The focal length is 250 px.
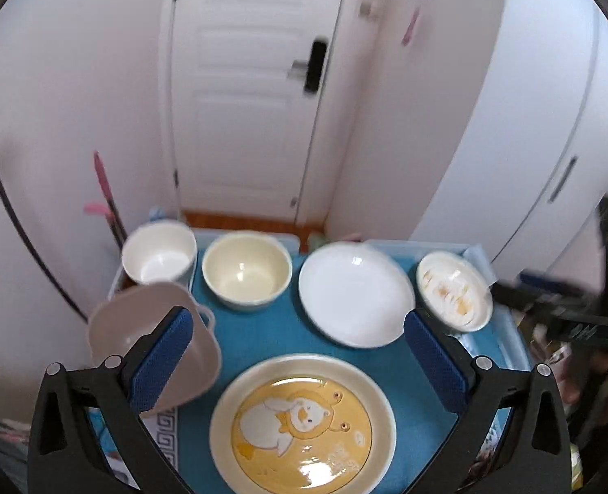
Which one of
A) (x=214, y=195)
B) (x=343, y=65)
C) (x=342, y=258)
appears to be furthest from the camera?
(x=214, y=195)

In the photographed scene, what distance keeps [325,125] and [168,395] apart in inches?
46.95

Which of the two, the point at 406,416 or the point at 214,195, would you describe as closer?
the point at 406,416

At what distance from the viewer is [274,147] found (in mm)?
1194

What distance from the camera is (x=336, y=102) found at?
1026 mm

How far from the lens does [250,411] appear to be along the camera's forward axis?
24.5 centimetres

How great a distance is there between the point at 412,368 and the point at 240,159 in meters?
1.22

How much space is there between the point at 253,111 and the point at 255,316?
1.04 metres

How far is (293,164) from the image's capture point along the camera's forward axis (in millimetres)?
1252

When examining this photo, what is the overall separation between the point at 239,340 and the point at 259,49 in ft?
3.81

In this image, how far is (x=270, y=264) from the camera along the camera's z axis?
395 millimetres

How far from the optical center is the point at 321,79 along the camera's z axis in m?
0.95

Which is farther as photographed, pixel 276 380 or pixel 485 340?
pixel 485 340

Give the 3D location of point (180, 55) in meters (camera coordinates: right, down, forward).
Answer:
(-0.584, -0.928, 0.833)

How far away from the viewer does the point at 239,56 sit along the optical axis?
0.88 m

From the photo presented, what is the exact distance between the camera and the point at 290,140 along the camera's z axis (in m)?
1.17

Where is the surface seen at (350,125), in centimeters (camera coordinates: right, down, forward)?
(22.4, -58.7, 110.1)
